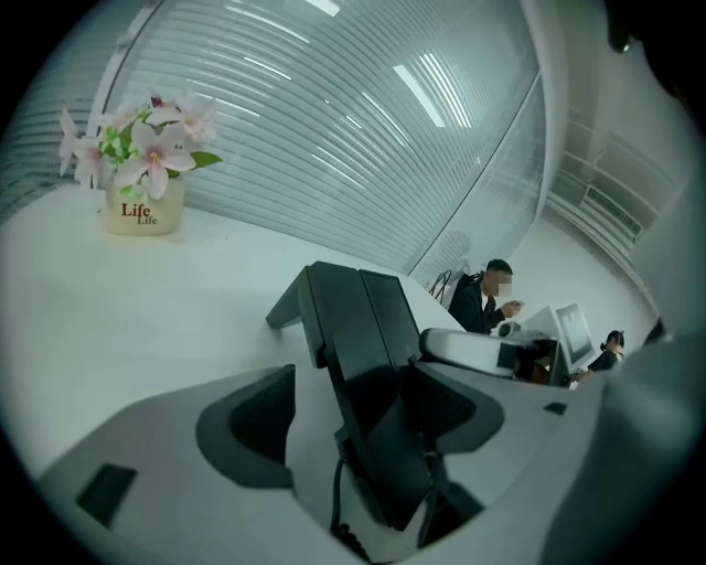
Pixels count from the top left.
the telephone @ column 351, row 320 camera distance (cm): 10.0
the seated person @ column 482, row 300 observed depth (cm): 105.8
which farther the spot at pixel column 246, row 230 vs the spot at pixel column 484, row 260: spot at pixel column 484, row 260
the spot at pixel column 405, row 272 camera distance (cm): 77.4
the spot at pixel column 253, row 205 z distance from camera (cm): 32.4
